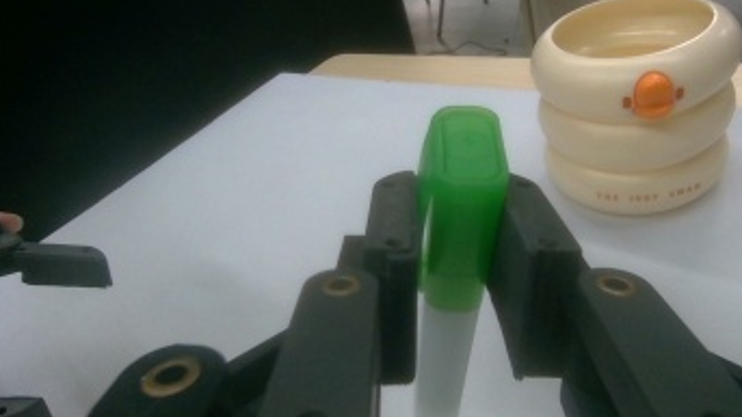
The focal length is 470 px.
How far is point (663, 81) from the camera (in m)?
0.208
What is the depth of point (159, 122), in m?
0.883
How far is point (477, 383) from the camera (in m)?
0.226
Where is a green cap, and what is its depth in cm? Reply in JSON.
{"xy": [464, 160], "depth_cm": 8.9}
